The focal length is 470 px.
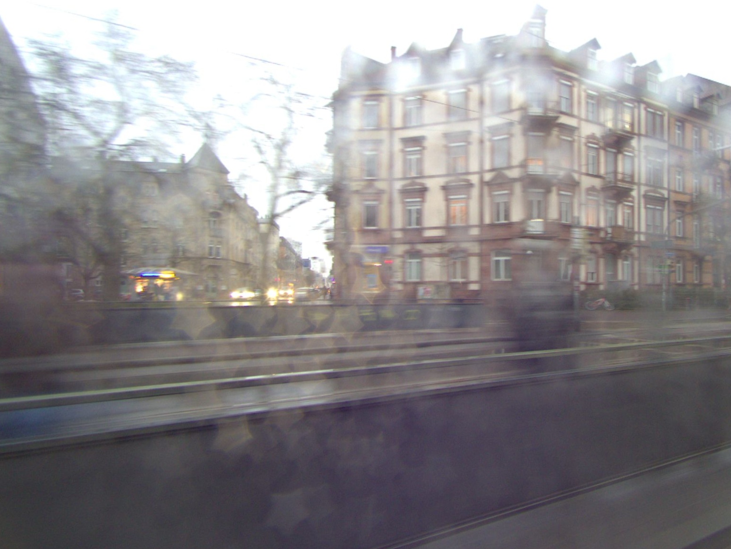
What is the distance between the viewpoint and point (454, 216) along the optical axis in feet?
108

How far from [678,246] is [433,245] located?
70.3 ft

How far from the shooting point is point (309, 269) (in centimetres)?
3224

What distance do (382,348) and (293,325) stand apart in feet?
8.39

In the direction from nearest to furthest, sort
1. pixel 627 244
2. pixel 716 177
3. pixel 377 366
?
pixel 377 366 → pixel 627 244 → pixel 716 177

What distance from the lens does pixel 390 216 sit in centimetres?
3469

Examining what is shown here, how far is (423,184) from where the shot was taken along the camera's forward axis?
3347 cm

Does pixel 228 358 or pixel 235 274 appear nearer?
pixel 228 358

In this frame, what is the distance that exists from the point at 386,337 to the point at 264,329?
3023 millimetres

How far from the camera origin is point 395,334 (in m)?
12.0

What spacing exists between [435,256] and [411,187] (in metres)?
5.19

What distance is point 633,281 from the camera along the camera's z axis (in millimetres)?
34120

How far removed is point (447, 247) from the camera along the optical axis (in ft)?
108

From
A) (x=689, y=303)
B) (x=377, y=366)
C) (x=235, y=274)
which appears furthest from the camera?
(x=235, y=274)

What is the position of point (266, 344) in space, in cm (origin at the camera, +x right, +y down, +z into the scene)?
(-216, 148, 1049)

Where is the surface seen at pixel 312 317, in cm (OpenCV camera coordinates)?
(-136, 107, 1220)

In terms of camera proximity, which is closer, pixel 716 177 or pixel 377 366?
pixel 377 366

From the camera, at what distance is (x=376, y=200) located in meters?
34.8

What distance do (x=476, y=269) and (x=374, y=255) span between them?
7.69 metres

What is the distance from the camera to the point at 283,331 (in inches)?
470

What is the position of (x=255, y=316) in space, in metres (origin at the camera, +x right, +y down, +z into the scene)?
(-2.67, 0.99, 11.66)

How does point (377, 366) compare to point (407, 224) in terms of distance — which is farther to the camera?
point (407, 224)

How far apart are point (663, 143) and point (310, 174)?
18.3m
